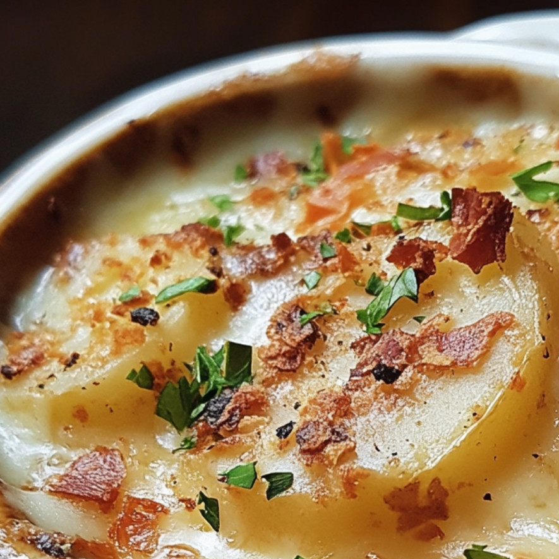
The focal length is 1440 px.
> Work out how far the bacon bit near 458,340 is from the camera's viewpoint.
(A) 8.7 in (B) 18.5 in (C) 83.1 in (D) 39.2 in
A
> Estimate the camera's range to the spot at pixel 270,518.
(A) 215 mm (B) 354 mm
A
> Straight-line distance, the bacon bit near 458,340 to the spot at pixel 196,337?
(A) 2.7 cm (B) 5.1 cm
B
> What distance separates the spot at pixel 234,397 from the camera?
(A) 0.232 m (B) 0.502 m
A
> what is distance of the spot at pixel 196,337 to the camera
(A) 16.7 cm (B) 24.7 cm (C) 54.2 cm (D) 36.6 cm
B
